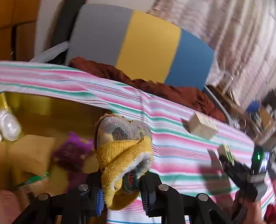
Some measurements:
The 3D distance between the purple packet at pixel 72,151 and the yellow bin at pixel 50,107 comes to 0.12 metres.
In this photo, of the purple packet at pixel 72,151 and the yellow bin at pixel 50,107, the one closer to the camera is the purple packet.
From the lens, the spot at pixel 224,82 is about 1.19 metres away.
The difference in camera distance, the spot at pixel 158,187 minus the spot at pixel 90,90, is -0.29 metres.
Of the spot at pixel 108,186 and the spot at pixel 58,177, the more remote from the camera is the spot at pixel 58,177.
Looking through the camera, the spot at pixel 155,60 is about 0.92 metres away.
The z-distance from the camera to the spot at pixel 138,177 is 0.08 metres.
